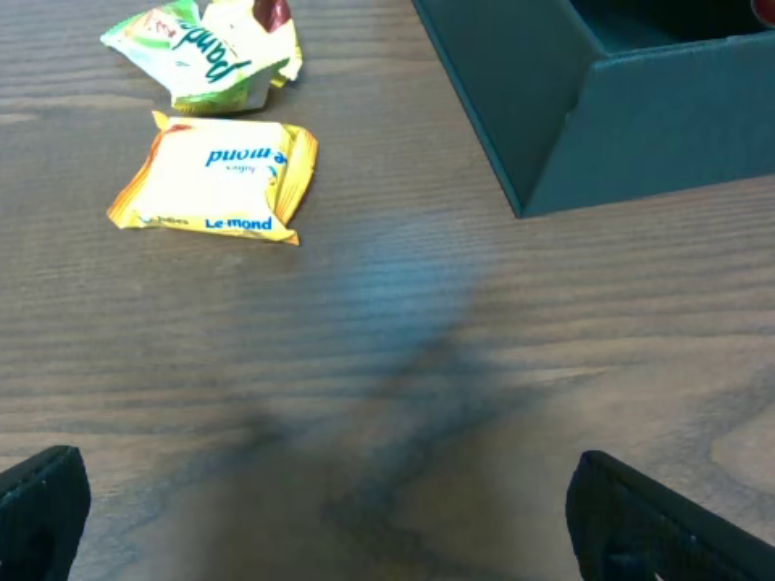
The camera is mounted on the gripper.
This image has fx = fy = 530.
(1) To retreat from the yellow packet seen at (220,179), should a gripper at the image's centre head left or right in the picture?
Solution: Right.
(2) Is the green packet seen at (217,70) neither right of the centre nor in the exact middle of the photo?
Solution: Yes.
